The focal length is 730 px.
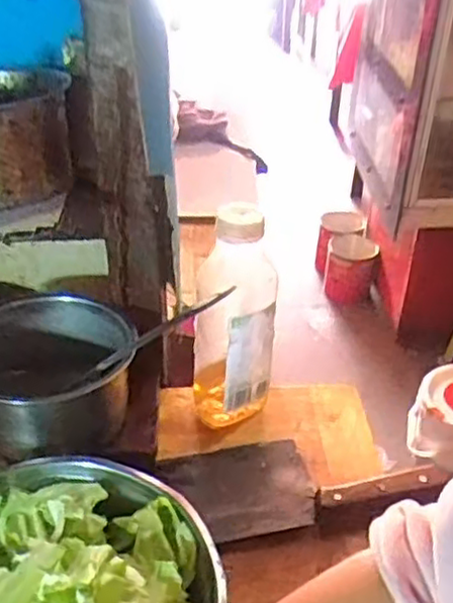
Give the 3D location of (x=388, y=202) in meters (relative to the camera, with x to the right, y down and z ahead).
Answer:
(0.386, -0.232, 1.777)

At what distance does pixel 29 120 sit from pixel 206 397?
296 millimetres

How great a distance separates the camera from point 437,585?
277 millimetres

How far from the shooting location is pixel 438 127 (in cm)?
168.9

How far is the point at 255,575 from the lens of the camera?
1.787 feet

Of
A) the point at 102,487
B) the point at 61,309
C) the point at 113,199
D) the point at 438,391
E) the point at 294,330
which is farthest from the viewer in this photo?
the point at 294,330

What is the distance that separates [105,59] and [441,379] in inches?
50.59

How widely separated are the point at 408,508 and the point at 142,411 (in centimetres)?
36.9

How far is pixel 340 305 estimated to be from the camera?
2163 millimetres

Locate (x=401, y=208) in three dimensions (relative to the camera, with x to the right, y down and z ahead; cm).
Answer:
(41.9, -21.8, 178.3)

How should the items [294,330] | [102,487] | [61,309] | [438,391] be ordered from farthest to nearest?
[294,330] > [438,391] > [61,309] > [102,487]

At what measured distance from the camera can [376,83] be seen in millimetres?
2011

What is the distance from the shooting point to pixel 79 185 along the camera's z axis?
1.932 feet

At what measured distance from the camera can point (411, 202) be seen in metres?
1.764

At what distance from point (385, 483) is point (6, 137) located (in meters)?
0.394

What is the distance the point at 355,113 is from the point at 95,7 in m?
1.711

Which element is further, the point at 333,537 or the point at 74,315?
the point at 74,315

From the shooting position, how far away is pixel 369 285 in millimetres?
2152

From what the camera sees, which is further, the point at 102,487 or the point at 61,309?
the point at 61,309

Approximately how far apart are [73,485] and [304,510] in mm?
187

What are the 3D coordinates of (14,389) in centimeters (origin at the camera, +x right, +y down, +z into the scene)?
(-19.4, 8.1, 65.7)

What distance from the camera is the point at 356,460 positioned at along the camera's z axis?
26.19 inches
